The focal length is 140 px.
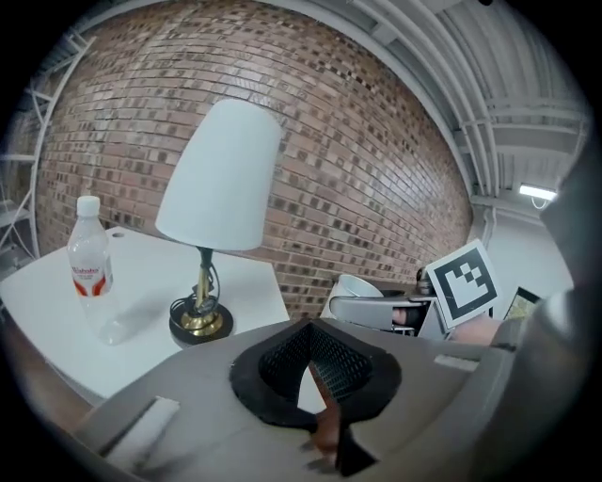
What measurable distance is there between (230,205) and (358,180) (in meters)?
0.754

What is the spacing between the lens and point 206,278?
20.3 centimetres

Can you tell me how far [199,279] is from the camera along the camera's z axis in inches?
7.91

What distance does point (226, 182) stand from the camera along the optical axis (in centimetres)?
12.8

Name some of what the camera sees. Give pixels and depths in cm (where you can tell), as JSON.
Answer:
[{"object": "bottle", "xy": [89, 259]}, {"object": "lamp", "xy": [218, 180], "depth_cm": 12.3}]

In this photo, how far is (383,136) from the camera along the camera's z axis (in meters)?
0.684

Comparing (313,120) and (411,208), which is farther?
(411,208)

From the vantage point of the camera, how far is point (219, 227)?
0.134 meters

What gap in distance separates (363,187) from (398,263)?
741mm

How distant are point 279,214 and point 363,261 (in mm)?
629

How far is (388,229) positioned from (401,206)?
0.198 meters

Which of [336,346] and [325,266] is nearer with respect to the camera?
[336,346]

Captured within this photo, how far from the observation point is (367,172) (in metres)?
0.719

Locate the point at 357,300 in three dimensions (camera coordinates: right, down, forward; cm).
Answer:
(6.4, 7.0, 15.5)

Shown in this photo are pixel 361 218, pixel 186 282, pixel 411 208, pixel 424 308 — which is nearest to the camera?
pixel 424 308

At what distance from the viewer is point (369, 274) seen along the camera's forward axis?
96.1cm

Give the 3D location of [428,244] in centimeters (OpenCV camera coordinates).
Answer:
(128.4, 2.2, 118.9)

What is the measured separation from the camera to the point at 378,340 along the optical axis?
7.3cm
